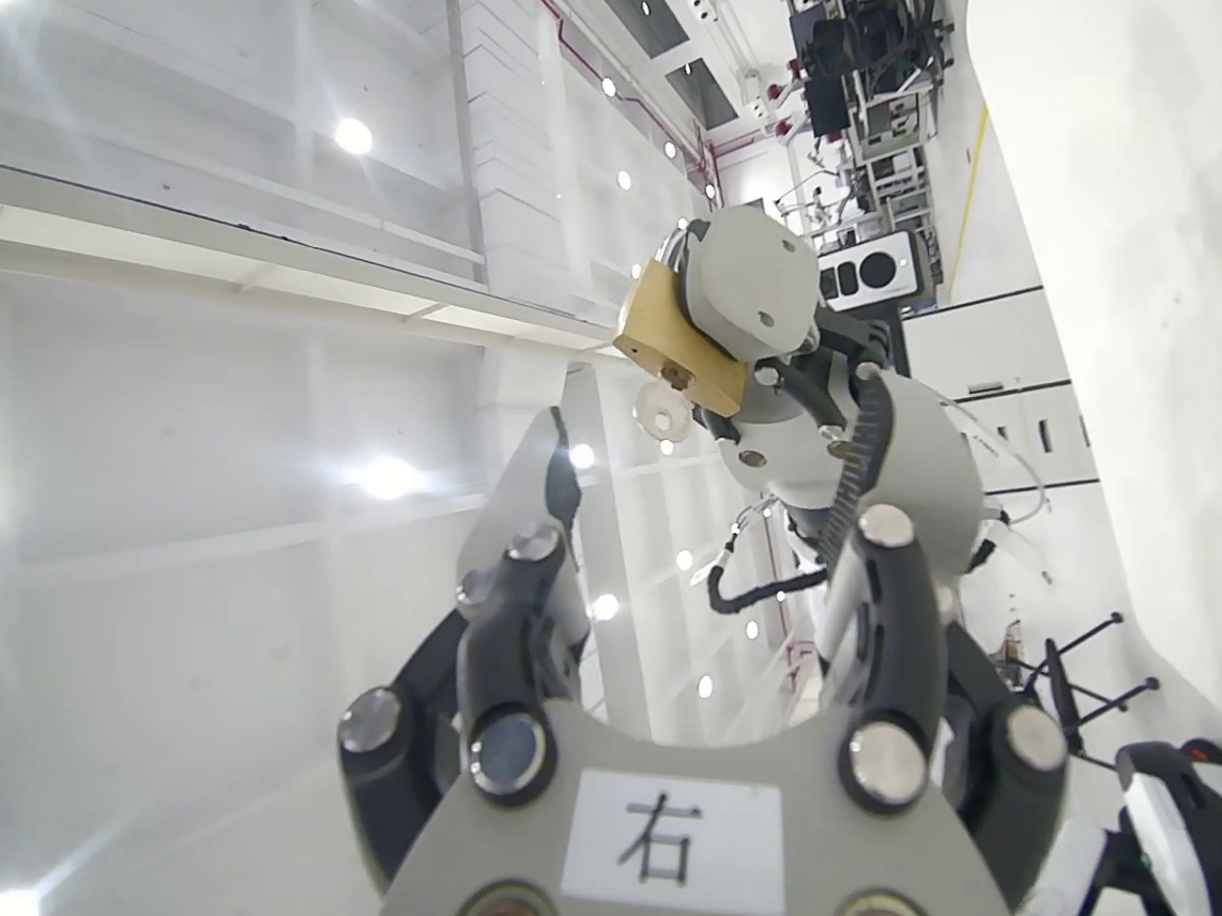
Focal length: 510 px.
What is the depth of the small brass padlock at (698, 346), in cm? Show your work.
Physical size ≈ 6.2 cm
Edge pixels: (627, 298), (745, 377)
Apparent size = √((745 - 627)² + (377 - 298)²) = 142 px
Depth = focal length · physical size / apparent size = 510 · 6.2 / 142 = 22.3 cm
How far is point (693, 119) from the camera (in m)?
7.28
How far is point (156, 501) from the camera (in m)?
2.20
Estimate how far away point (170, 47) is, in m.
2.48
